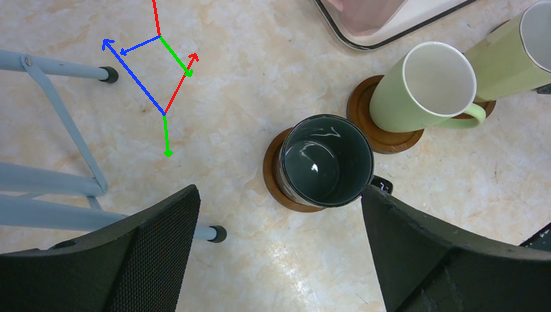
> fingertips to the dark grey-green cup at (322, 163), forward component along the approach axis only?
about 14.1 centimetres
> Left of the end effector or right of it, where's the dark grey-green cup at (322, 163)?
right
